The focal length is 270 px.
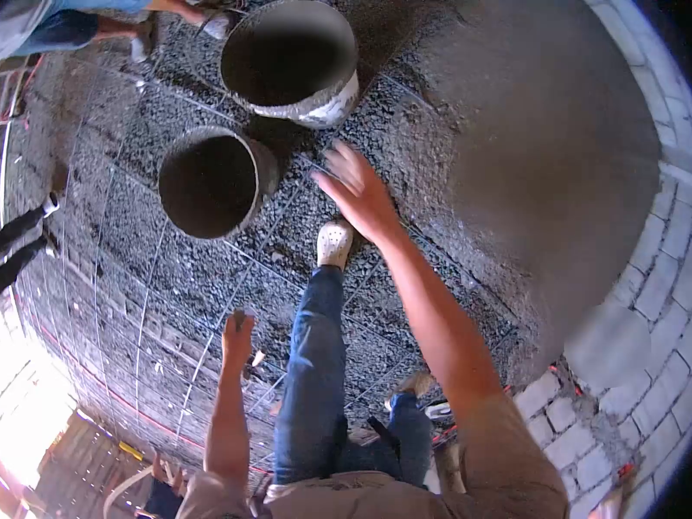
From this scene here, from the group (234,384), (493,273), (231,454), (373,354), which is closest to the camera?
(231,454)

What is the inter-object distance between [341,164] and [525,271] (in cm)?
92.2

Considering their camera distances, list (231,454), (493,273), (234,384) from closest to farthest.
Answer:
(231,454) < (234,384) < (493,273)

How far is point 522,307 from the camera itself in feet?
3.31

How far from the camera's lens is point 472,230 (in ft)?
2.83

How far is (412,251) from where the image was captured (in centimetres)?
34.9

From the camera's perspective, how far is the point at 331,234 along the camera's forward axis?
0.91 m

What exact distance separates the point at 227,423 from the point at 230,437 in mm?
29

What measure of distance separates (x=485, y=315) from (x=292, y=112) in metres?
1.13

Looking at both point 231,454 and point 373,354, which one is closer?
point 231,454

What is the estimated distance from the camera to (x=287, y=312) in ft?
3.56

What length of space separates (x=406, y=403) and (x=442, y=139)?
1.04 meters

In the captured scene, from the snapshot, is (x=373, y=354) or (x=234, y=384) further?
(x=373, y=354)

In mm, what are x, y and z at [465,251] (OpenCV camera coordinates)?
(439, -32, 903)

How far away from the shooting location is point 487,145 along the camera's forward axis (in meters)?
0.73

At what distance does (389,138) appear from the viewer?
82.1 centimetres

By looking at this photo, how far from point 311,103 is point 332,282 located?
53.9cm

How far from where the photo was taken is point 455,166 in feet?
2.56

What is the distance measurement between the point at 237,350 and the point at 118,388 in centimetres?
211.1

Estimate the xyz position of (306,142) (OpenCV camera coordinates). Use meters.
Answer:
(-0.127, -0.395, 0.830)

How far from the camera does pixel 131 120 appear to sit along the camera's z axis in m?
0.74

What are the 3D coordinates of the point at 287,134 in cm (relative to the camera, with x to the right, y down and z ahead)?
(-19.0, -42.0, 81.0)
